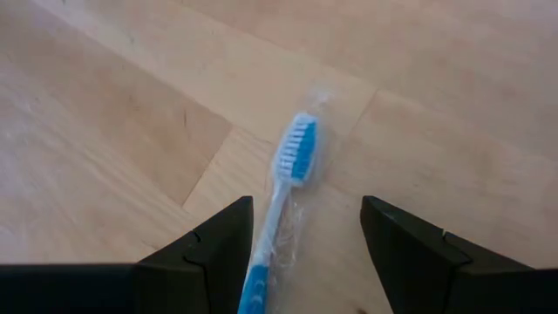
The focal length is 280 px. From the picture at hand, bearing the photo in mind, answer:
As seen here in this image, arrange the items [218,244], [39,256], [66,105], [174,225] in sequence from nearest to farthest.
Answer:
[218,244] → [174,225] → [39,256] → [66,105]

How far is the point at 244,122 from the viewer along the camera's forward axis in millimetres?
138

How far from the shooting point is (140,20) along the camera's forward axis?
0.593 feet

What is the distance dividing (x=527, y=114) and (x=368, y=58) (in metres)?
0.063

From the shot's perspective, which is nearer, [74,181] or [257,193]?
[257,193]

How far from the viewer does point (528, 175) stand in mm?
97

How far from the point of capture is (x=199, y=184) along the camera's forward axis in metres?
0.137

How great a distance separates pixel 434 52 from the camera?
118 mm

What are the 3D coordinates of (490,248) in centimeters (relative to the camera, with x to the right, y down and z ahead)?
(7.2, 3.1, 9.6)

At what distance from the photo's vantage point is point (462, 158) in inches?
4.14

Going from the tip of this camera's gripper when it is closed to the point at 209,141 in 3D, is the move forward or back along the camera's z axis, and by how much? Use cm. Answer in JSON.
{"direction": "forward", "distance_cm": 3.2}

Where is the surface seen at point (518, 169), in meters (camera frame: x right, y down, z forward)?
(0.084, 0.004, 0.099)

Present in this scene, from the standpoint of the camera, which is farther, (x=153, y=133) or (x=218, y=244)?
(x=153, y=133)

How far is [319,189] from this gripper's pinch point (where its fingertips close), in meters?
0.012

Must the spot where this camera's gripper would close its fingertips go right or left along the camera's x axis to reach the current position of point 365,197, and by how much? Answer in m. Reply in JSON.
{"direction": "right", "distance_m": 0.022}

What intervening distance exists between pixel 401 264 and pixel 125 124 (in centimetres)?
15.7

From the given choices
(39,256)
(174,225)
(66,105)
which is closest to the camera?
(174,225)

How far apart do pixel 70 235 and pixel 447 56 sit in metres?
0.208

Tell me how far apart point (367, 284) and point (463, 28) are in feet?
0.365

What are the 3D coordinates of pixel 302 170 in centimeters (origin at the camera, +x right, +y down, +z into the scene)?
(0.9, 0.5, 11.7)

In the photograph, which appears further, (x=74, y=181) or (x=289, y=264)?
(x=74, y=181)

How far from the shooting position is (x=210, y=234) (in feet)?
0.237

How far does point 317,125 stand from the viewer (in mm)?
126

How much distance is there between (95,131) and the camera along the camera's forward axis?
169mm

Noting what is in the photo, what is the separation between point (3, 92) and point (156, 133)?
0.502ft

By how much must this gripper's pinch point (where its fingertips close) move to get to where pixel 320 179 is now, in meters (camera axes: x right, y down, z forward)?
(0.006, -0.010, 0.010)

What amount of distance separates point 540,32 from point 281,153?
0.363 ft
